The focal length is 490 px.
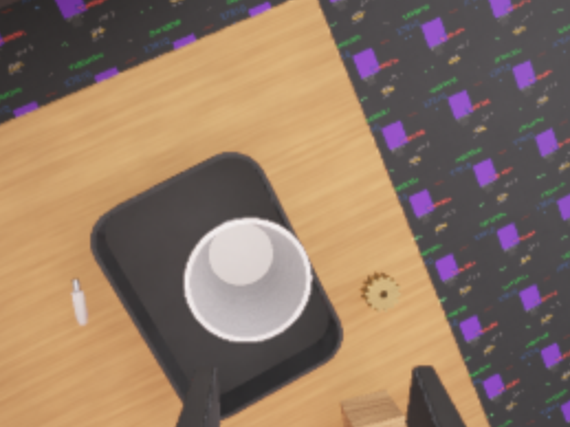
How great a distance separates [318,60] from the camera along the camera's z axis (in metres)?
0.406

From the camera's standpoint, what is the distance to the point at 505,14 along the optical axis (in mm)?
1105

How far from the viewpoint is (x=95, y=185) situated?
15.49 inches

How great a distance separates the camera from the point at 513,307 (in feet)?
3.986

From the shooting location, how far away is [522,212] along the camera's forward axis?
118.2cm

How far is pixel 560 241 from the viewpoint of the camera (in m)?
1.209
